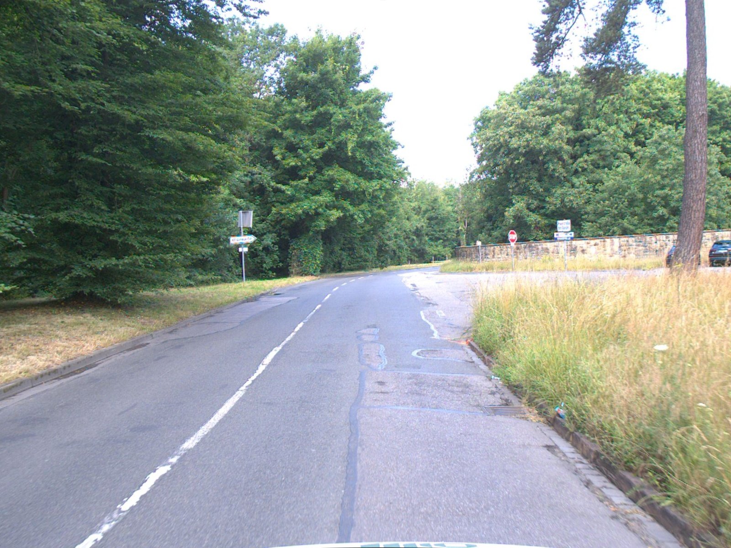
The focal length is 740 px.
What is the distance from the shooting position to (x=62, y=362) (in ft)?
39.0

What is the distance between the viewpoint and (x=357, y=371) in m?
9.99

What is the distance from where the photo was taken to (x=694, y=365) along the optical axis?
4.67 metres

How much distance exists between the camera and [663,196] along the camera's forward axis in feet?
211

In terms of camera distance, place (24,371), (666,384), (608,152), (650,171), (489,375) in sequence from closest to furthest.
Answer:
1. (666,384)
2. (489,375)
3. (24,371)
4. (650,171)
5. (608,152)

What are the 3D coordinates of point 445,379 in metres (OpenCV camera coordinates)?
(1.02, 1.29, 9.42)

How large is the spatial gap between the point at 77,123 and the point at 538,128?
6057cm

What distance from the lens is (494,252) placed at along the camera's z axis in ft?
212

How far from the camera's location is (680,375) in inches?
195

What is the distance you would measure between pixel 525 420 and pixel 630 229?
6332cm

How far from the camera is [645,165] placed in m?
71.4

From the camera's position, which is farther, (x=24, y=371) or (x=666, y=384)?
(x=24, y=371)

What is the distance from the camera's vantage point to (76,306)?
19.1 m

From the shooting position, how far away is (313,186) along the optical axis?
55.3m

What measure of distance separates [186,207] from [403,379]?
13294 millimetres

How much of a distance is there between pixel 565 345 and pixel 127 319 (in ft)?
41.9

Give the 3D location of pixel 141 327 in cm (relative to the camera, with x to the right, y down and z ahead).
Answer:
(-517, 118, 1718)

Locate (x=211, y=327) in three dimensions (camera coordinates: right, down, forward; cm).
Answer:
(-365, 120, 1752)

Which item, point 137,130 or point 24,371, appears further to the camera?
point 137,130

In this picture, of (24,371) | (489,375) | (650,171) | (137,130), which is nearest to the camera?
(489,375)

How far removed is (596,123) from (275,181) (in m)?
38.5

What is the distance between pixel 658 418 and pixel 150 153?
748 inches

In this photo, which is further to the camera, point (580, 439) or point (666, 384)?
point (580, 439)
